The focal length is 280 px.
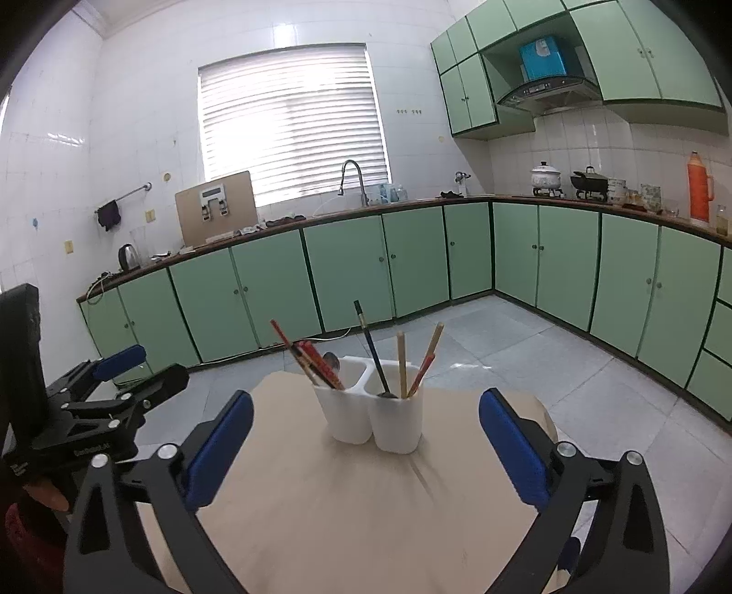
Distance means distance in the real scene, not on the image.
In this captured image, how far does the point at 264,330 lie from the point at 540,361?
5.349ft

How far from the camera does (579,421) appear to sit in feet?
2.720

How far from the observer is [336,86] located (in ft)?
5.726

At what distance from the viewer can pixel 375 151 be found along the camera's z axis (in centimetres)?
203.3

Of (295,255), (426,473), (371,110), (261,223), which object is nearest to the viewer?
(426,473)

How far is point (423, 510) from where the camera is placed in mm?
283

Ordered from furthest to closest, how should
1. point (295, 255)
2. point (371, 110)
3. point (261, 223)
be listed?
1. point (371, 110)
2. point (261, 223)
3. point (295, 255)

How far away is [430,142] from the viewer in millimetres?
2111

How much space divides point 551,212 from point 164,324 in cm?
251.0

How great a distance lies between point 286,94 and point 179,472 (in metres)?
2.455

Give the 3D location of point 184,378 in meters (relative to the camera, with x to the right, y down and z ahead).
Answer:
(-0.118, 0.044, 0.152)

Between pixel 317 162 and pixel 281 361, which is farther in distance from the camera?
pixel 317 162

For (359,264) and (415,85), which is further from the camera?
(415,85)

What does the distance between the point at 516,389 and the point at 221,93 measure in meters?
2.806

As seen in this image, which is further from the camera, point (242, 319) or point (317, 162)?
point (317, 162)

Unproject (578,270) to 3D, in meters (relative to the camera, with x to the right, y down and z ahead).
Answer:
(1.208, -0.230, 1.258)

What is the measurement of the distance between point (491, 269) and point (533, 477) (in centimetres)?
222.9

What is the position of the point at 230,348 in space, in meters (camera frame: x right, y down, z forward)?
(-0.886, 0.247, 1.684)

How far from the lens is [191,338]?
5.216 ft

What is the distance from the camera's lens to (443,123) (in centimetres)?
207.1

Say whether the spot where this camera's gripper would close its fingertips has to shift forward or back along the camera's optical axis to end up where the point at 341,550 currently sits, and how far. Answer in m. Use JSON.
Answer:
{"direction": "forward", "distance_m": 0.112}

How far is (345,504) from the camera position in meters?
0.308

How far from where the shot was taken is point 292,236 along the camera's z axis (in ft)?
5.137

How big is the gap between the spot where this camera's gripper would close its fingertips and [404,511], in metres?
0.271

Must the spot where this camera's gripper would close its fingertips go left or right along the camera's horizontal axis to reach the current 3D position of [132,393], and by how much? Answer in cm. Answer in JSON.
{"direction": "left", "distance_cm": 14.0}

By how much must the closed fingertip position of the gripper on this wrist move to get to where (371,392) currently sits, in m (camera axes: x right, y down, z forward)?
(0.007, 0.074, 0.243)

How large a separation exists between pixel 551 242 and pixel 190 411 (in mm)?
2331
